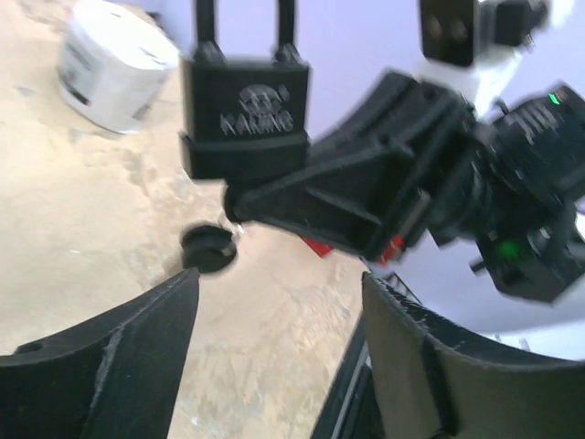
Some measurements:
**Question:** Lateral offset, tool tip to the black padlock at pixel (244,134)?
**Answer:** The side-to-side move that centers the gripper on the black padlock at pixel (244,134) is 0.014m to the left.

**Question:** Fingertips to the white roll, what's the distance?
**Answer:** The straight-line distance between the gripper tips and the white roll is 0.370m.

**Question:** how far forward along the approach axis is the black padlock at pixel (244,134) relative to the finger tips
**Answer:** Along the tool axis, the black padlock at pixel (244,134) sits beyond the tool tip by 0.044m.

